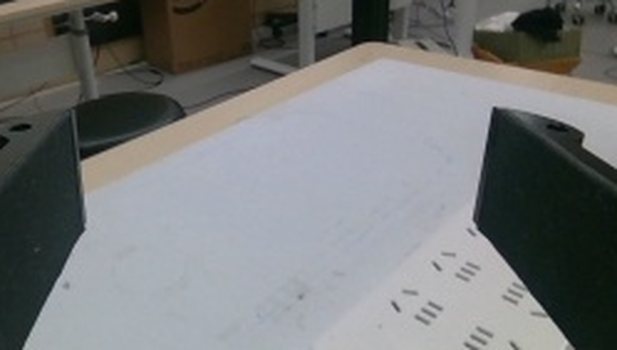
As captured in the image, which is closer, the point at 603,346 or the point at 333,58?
the point at 603,346

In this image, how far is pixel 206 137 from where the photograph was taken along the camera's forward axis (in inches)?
20.54

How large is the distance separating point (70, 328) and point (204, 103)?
2.09m

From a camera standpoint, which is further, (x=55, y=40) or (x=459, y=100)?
(x=55, y=40)

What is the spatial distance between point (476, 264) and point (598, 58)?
2.71 m

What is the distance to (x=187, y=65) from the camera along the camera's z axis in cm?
268.6

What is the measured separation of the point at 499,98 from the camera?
23.83 inches

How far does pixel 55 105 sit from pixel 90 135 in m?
1.39

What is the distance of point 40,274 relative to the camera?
0.08 metres

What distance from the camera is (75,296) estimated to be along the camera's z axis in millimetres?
329

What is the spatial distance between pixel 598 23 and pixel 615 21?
0.314 ft

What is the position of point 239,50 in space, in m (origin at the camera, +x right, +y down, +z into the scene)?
(-0.385, -0.686, 2.915)

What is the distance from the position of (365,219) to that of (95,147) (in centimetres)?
75.1

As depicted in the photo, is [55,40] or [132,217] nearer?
[132,217]

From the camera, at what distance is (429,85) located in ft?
2.11

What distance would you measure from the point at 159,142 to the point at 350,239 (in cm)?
25.8

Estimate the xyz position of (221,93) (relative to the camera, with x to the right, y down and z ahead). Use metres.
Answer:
(-0.401, -0.377, 2.436)

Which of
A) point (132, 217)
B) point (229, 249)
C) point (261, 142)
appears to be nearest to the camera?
point (229, 249)

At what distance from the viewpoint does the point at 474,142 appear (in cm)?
51.6

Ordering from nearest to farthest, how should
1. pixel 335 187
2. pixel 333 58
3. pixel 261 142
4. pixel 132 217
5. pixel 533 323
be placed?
pixel 533 323
pixel 132 217
pixel 335 187
pixel 261 142
pixel 333 58

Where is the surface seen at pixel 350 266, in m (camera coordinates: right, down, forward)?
(0.026, 0.059, 0.361)

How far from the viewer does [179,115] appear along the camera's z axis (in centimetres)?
111.6

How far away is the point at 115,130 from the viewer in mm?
1056
